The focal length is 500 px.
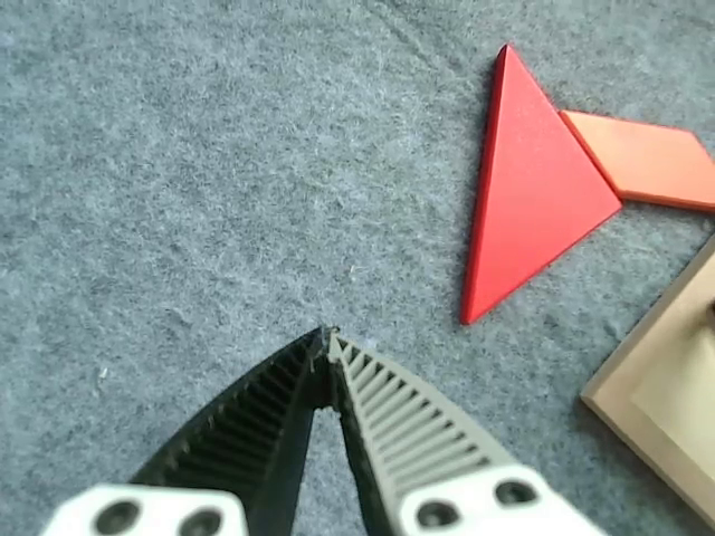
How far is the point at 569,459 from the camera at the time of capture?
0.168m

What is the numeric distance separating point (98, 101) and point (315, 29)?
0.075 metres

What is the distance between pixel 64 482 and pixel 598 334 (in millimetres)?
177

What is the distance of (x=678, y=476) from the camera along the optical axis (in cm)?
16.3

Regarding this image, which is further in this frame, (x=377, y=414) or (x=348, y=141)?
(x=348, y=141)

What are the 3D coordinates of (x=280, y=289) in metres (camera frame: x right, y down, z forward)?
(-0.025, 0.007, 0.164)

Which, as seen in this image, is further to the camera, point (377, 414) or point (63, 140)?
point (63, 140)

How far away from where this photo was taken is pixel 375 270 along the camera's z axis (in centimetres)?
16.8

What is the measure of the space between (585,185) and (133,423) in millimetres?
164

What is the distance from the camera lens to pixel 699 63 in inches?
7.32

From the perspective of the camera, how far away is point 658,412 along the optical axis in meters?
0.168

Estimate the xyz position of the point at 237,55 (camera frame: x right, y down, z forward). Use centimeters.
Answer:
(-4.0, -7.2, 17.0)

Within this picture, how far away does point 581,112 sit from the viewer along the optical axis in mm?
179

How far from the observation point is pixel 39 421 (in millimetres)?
153

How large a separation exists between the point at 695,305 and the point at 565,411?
5.6 centimetres

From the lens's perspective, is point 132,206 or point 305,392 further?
point 132,206

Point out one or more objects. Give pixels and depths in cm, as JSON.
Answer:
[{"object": "red triangle", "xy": [531, 190], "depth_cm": 16.6}, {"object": "carpet", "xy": [225, 168], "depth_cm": 16.6}]

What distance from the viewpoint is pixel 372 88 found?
0.174 meters
